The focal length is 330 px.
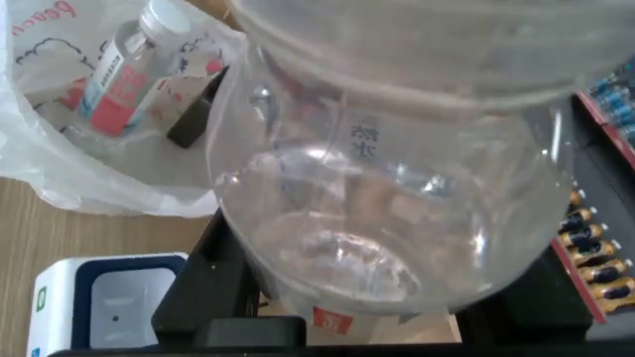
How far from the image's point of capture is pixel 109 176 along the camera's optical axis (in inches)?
12.04

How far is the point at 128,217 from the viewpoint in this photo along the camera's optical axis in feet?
1.218

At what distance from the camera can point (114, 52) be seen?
0.308 meters

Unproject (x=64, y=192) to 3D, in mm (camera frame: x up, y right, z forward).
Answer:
(-15, -238, 304)

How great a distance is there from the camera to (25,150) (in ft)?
0.857

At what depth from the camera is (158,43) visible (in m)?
0.312

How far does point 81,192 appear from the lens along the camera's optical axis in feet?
1.019

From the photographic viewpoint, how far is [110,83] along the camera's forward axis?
0.328m

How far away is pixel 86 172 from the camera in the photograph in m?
0.295

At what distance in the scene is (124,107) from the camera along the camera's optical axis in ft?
1.134
